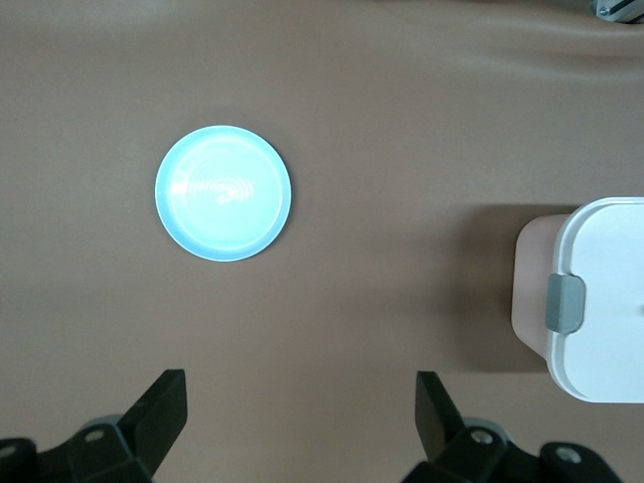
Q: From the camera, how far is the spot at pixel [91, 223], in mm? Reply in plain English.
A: The estimated depth of the spot at pixel [91, 223] from the camera is 548mm.
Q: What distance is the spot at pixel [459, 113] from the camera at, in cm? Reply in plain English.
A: The estimated depth of the spot at pixel [459, 113] from the camera is 56.0cm.
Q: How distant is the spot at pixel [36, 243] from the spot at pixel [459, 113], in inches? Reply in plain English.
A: The estimated distance from the spot at pixel [36, 243] to the spot at pixel [459, 113] is 24.8in.
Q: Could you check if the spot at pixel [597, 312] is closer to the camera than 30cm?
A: No
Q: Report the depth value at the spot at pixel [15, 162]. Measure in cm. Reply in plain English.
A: The depth of the spot at pixel [15, 162] is 53.5cm.
